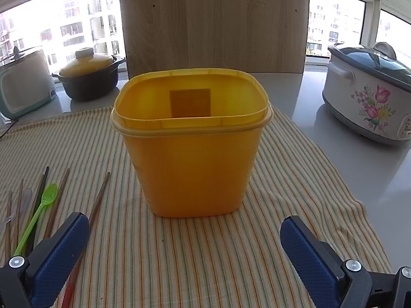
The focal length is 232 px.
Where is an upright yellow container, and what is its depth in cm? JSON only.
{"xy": [190, 145], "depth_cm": 18.5}
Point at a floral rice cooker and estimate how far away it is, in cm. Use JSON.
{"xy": [376, 98], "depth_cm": 30.4}
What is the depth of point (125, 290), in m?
0.196
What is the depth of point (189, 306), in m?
0.182
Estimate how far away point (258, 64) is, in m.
0.635
